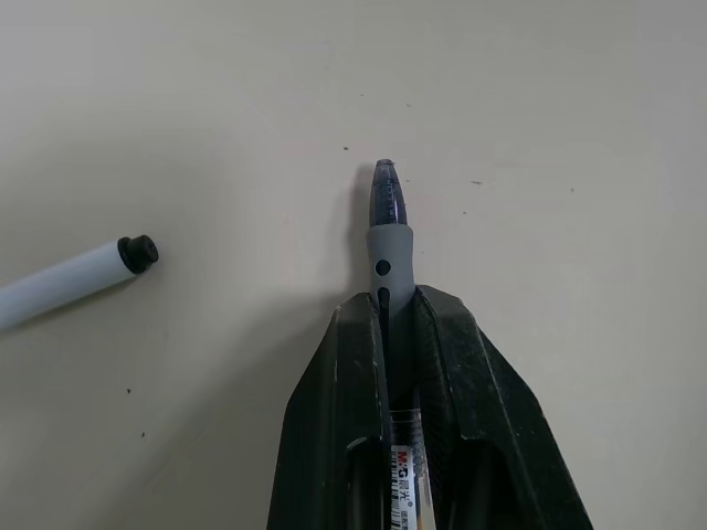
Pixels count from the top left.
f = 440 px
Operator: Along the viewing direction, how far away is the dark grey marker near [384, 210]? (in cm)
Robot: It's roughly 9.8 centimetres from the lens.
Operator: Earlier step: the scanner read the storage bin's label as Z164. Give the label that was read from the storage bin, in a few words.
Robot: Bin label Z164
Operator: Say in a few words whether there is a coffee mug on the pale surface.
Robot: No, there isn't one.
Operator: Distance of the white marker near [69, 278] relative to the dark grey marker near [384, 210]? (in cm)
Robot: Close to 7.4 centimetres.
Operator: I want to know how far the white marker near [69, 278] is from the camera. (in cm)
Robot: The depth is 9.9 centimetres.
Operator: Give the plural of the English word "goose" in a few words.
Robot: It is "geese".
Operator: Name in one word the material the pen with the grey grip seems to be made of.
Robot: Plastic
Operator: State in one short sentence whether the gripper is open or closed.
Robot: The gripper is closed around a pen.
